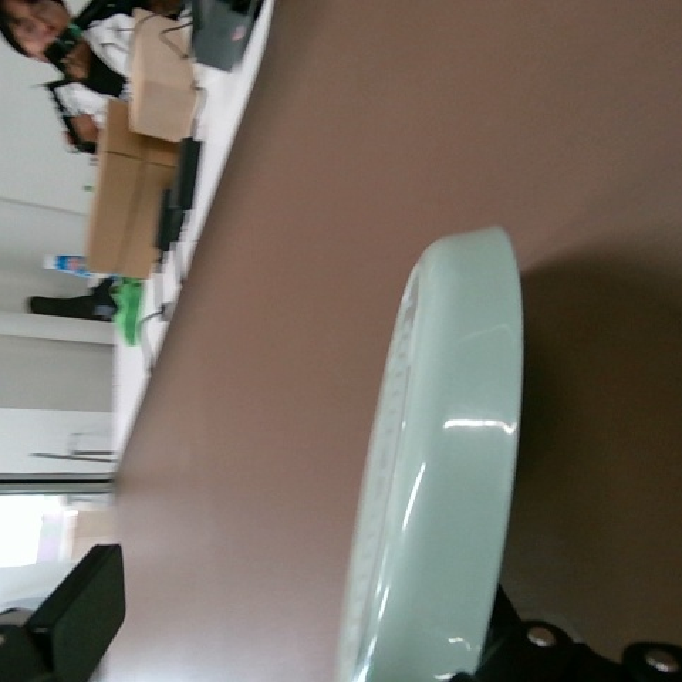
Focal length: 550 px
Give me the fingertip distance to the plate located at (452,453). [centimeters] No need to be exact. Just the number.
7

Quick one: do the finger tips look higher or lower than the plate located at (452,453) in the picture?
lower

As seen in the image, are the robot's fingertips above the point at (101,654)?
yes

